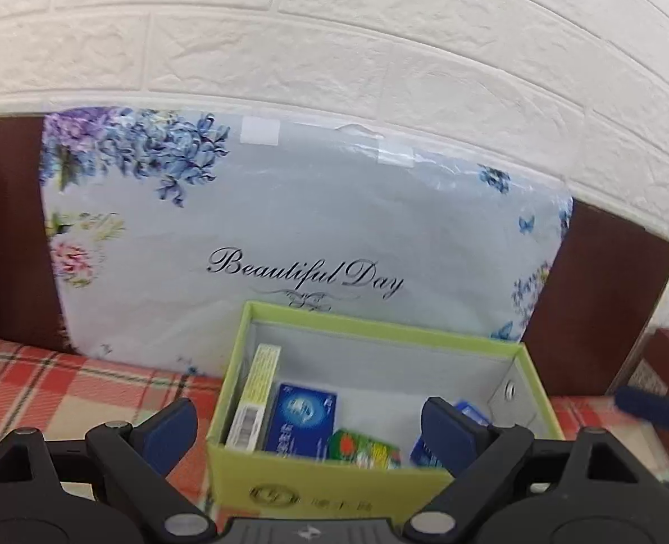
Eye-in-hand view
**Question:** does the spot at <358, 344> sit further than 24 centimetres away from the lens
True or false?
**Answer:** true

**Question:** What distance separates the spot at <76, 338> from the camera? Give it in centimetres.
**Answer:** about 37.4 centimetres

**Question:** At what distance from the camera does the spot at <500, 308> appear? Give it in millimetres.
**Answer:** about 398 millimetres

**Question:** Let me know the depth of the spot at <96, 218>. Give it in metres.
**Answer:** about 0.314 metres

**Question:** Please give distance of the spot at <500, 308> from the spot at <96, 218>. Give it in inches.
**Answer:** about 15.3 inches

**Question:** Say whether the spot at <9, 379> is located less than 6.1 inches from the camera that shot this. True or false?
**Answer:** false

